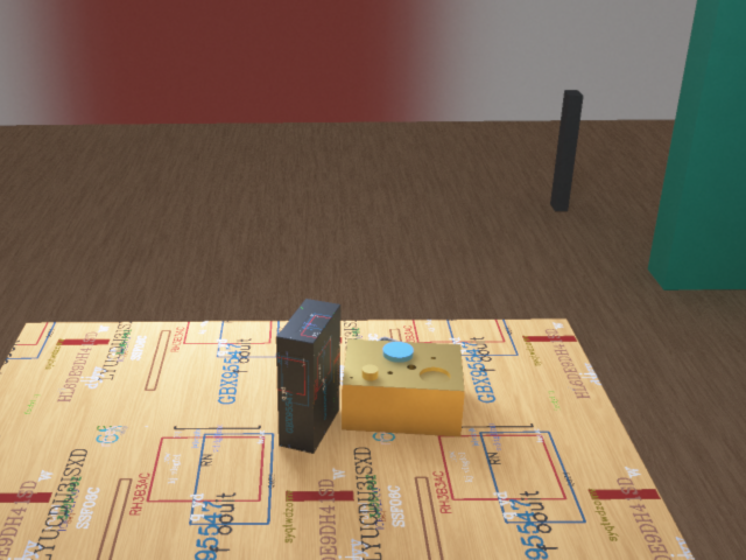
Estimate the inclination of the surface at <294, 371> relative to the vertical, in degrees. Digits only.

0

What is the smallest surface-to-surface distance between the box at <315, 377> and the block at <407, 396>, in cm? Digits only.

0.5

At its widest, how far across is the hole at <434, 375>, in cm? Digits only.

4.2

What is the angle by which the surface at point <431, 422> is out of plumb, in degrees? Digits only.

0

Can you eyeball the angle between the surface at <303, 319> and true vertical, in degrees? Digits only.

90

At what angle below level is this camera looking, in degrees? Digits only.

27

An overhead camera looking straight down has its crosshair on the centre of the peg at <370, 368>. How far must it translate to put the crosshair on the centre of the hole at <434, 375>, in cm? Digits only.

8.8

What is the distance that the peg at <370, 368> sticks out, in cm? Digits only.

1.2

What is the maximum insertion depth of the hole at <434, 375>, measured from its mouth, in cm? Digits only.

0.7

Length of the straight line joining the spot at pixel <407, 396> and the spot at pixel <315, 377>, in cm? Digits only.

14.0

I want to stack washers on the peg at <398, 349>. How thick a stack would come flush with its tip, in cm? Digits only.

0.8

